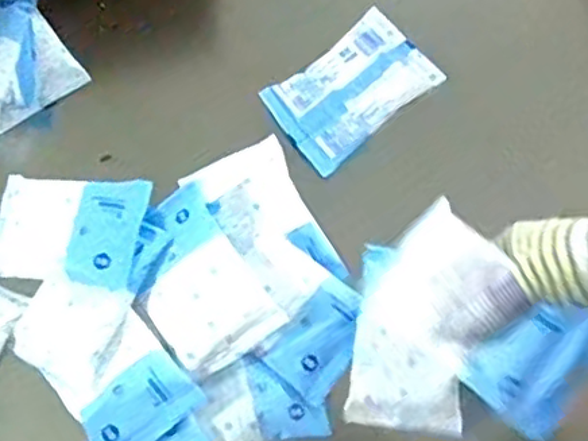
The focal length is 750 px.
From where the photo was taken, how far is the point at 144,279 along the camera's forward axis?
1.838 ft

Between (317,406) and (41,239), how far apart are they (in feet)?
0.822

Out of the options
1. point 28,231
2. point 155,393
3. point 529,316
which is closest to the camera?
point 529,316

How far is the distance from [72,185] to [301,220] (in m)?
0.182

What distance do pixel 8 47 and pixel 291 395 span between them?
363mm

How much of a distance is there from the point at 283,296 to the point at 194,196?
0.105m

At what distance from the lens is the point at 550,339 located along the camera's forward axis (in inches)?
17.73

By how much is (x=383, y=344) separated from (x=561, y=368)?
134mm

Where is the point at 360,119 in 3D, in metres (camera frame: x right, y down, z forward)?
(0.055, -0.084, 0.622)

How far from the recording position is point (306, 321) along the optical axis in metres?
0.557

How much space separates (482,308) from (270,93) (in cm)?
26.8

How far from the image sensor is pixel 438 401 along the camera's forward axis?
551 millimetres

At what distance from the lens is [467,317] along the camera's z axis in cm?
46.6

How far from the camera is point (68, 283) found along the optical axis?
0.573 meters

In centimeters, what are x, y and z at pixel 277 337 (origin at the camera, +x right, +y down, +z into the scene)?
(-1.2, 8.6, 55.2)

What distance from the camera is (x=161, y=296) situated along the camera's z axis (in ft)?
1.826

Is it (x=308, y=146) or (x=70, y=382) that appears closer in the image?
(x=70, y=382)

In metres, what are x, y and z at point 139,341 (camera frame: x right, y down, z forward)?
(-0.115, 0.090, 0.558)

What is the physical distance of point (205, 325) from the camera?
54.4 centimetres

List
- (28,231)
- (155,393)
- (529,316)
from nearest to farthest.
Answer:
1. (529,316)
2. (155,393)
3. (28,231)

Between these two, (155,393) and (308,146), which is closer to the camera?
(155,393)

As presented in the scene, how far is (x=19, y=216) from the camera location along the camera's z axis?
59.8 centimetres
